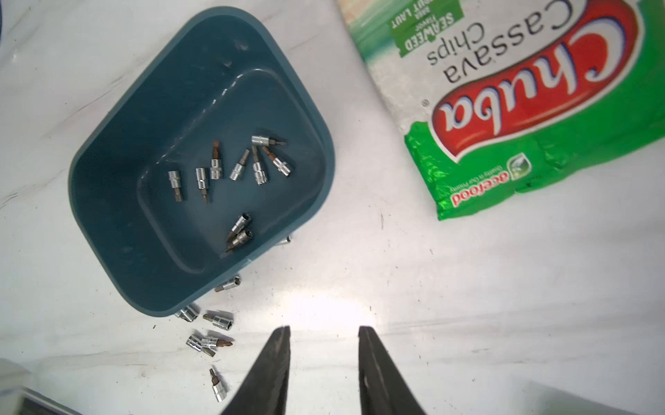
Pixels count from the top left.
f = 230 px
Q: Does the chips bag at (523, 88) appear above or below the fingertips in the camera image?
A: The chips bag at (523, 88) appears above the fingertips in the camera image.
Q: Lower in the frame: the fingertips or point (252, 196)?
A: In the frame, the fingertips appear lower than point (252, 196).
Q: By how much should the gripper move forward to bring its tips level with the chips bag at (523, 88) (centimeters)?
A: Roughly 13.2 centimeters.
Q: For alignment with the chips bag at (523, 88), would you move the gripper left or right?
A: Right, as far as I can tell.
